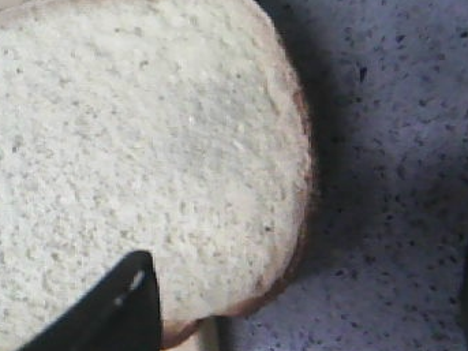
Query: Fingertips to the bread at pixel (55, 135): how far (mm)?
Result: It's 116 mm.
